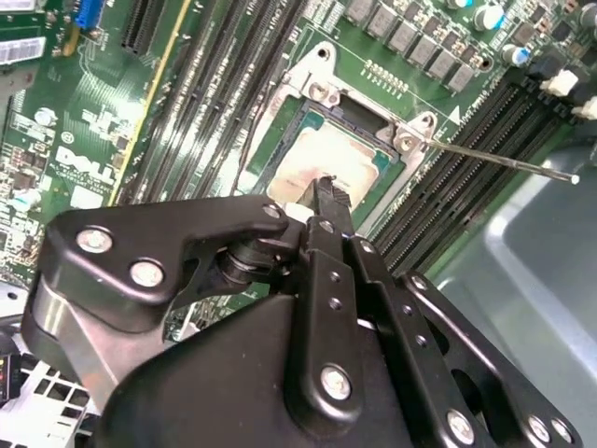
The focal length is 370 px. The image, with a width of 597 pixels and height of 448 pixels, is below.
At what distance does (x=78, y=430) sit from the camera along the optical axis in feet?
0.737

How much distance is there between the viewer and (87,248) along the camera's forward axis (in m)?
0.068

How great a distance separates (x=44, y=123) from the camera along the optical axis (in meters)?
0.160

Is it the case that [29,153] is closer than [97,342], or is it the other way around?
[97,342]

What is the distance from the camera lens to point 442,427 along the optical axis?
0.064 metres

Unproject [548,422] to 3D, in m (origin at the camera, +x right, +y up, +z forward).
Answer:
(0.059, -0.047, 0.086)

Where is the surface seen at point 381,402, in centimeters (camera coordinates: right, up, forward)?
(1.7, -3.7, 7.4)

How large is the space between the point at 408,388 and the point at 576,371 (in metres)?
0.097

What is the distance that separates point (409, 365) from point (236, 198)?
0.067m

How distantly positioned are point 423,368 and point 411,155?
0.386ft

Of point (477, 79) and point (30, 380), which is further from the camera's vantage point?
point (30, 380)

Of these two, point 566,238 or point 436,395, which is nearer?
point 436,395

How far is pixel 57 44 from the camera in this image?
13.0 cm

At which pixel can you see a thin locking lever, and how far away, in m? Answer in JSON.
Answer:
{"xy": [508, 163], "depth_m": 0.123}

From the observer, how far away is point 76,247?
0.067 metres

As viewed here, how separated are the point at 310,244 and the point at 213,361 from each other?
53 mm

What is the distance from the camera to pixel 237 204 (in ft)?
0.362

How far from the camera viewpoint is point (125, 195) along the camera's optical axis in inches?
7.02
